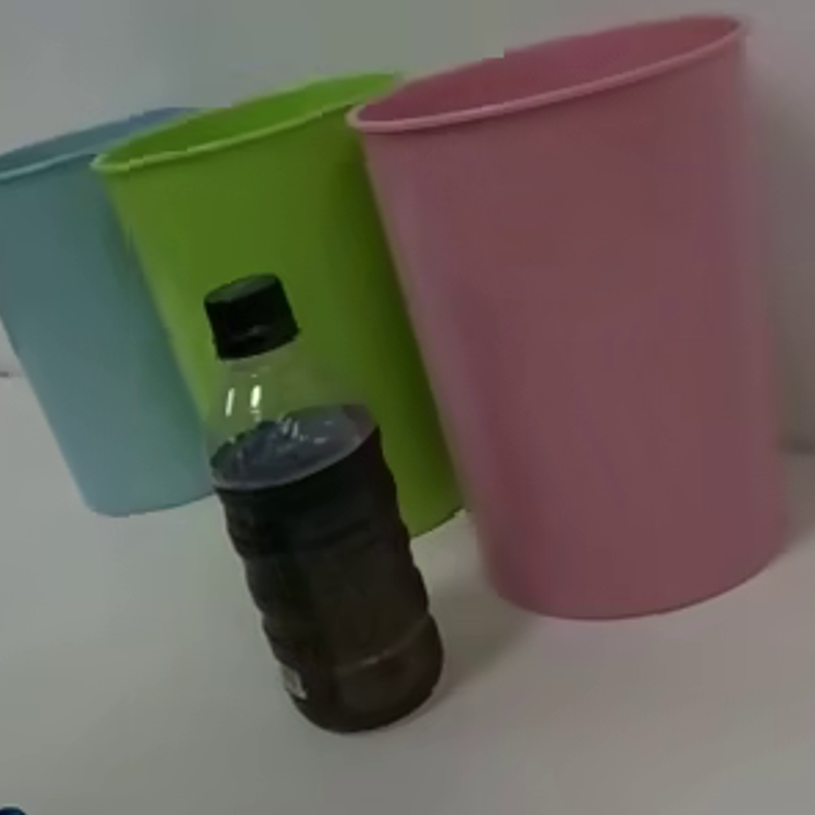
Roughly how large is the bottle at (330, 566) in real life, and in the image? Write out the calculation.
Actual size ≈ 18.3 cm
Edges: (241, 283), (381, 726)
Size in the image = √((381 − 241)² + (726 − 283)²) = 465 px
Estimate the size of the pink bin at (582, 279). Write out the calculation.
Actual size ≈ 26.0 cm
Edges: (540, 46), (704, 594)
Size in the image = √((704 − 540)² + (594 − 46)²) = 572 px
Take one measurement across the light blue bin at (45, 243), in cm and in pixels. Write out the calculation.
Actual size ≈ 25.4 cm
Edges: (57, 139), (154, 506)
Size in the image = √((154 − 57)² + (506 − 139)²) = 380 px
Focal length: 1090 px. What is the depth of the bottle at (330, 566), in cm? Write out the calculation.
Distance from the camera = focal length × actual size ÷ size in the image = 1090 × 18.3 ÷ 465 = 42.9 cm
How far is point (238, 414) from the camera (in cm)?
39.8
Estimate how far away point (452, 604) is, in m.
0.514
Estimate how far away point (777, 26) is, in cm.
46.1
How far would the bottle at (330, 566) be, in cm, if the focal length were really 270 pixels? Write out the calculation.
Distance from the camera = focal length × actual size ÷ size in the image = 270 × 18.3 ÷ 465 = 10.6 cm
